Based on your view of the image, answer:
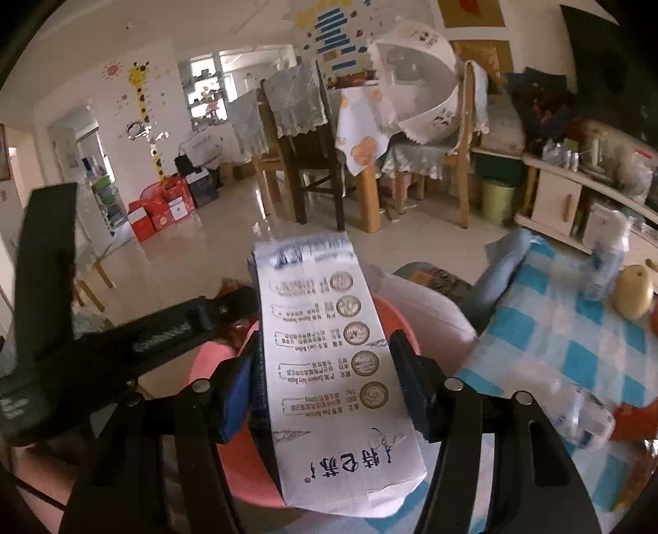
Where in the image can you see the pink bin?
(247, 473)

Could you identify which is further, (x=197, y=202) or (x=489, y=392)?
(x=197, y=202)

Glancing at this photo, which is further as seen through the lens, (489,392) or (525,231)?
(525,231)

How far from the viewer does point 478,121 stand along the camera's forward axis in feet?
3.028

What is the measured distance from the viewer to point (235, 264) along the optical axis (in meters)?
1.397

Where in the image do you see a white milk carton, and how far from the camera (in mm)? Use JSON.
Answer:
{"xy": [329, 362], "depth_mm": 97}

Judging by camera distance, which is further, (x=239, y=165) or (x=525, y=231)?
(x=239, y=165)

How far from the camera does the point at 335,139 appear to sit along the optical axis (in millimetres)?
1009

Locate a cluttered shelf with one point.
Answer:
[576,189]

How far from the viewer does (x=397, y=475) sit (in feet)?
0.219

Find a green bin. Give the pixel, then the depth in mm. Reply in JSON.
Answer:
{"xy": [498, 201], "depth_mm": 1144}

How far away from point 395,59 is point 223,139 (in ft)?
7.730

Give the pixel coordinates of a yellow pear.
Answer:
(633,296)

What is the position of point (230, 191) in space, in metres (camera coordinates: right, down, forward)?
(-1.230, -0.990, 2.822)

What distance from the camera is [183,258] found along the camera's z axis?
1.602 metres

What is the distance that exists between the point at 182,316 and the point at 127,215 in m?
2.844

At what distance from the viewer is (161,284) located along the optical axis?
1.374 meters

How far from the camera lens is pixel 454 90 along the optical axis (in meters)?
0.808

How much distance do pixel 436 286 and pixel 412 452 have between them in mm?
552

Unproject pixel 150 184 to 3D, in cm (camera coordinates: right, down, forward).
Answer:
(-208.2, -101.5, 225.3)

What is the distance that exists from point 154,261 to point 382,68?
1.992 meters

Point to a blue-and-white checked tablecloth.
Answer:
(555,353)

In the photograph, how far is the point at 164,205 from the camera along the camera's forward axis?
217.7cm
